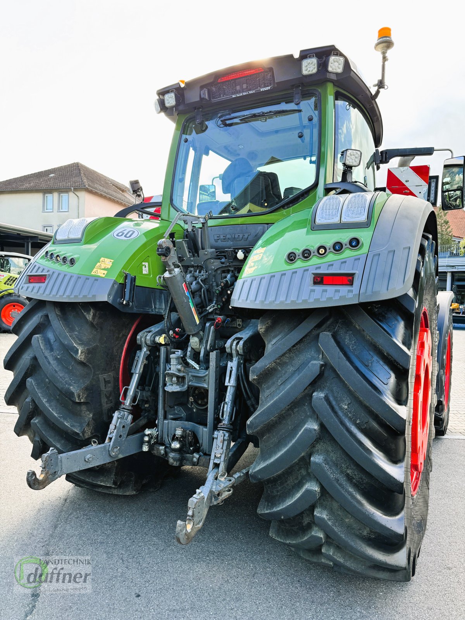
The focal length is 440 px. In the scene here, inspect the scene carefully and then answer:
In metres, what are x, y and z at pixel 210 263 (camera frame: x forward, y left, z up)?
(2.73, 0.14, 0.29)

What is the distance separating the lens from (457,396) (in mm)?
6391

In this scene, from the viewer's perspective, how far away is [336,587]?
2053 millimetres

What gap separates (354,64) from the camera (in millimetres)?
2742

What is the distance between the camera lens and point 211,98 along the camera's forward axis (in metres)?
3.00

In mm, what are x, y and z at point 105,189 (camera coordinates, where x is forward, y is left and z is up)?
(37938, 10907, 10374)

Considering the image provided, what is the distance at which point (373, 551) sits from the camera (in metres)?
1.76

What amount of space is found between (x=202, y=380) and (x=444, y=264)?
35.1m

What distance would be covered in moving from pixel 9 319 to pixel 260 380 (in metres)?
12.0

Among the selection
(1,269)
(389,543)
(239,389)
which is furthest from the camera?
(1,269)

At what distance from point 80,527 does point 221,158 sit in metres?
2.52

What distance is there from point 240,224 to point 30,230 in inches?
824

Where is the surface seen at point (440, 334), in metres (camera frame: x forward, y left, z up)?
(3.89, -1.83, -0.22)

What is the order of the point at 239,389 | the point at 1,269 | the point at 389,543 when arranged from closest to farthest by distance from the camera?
the point at 389,543 < the point at 239,389 < the point at 1,269

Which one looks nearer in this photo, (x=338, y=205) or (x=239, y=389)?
(x=338, y=205)

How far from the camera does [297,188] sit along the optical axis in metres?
2.77

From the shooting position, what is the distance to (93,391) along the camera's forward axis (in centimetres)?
249

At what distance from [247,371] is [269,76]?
184 centimetres

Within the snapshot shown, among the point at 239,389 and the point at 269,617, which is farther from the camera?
the point at 239,389

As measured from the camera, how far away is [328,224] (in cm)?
199

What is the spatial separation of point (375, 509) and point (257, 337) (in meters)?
0.98

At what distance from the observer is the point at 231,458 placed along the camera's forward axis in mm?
2258
